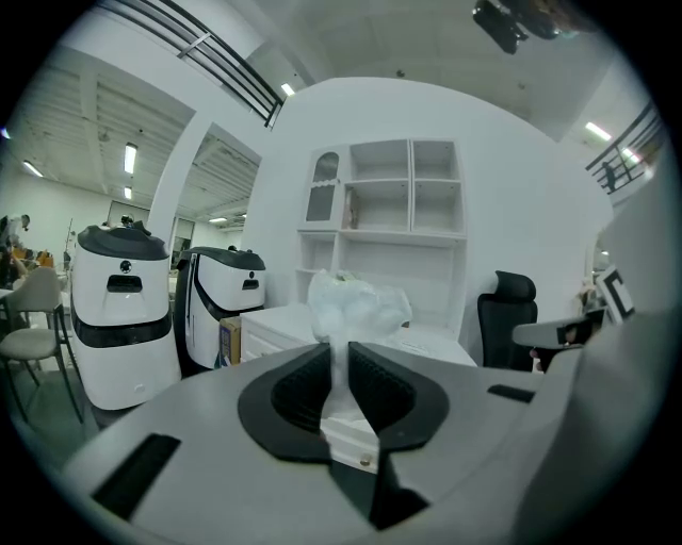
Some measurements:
Query: Which of pixel column 464, row 232 or the paper at column 355, row 306 is the shorter distance from the camera?
Result: The paper at column 355, row 306, I think.
Query: Okay, how far behind pixel column 444, row 270 does pixel column 247, row 179 sit? Give it in meters.
Result: 1.537m more distance.
Query: please estimate depth for pixel column 299, row 312
Give it in meters.
Result: It's roughly 0.890m from the lens.
Query: Give an estimate of the distance between the paper at column 355, row 306 and pixel column 299, row 312. Give it in meters.
Result: Somewhere around 0.836m.
